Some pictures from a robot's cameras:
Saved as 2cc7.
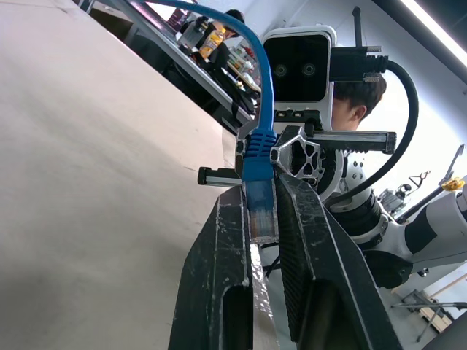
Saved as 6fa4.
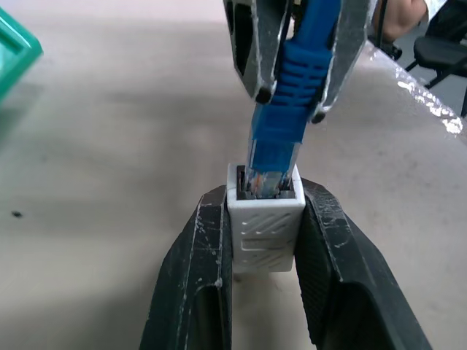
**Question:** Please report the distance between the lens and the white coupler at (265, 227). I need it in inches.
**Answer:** 3.2

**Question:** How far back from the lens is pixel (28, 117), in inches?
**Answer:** 5.8

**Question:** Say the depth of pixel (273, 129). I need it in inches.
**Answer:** 2.7

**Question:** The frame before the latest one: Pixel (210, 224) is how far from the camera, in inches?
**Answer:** 2.8

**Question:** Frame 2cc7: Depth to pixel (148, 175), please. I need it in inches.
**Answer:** 10.6

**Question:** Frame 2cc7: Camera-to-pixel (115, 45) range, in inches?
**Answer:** 19.9

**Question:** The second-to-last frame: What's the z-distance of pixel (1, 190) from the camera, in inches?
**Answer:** 6.0

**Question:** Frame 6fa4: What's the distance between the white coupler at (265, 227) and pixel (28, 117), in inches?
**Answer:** 5.6

